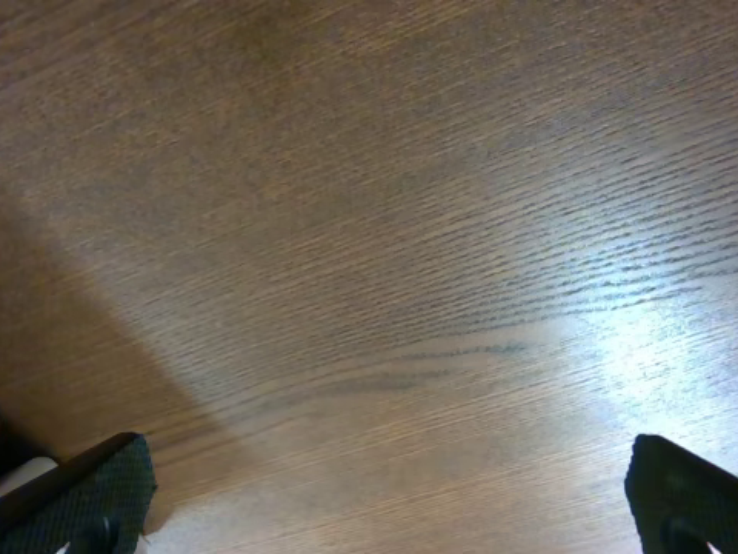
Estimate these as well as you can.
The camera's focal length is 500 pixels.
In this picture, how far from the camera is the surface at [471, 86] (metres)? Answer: 0.167 m
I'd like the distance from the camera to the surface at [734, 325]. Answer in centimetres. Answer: 21.0 cm
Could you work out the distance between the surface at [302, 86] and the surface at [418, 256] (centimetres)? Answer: 7.6 cm
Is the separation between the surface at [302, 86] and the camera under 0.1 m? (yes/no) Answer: no
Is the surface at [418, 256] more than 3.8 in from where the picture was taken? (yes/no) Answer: yes
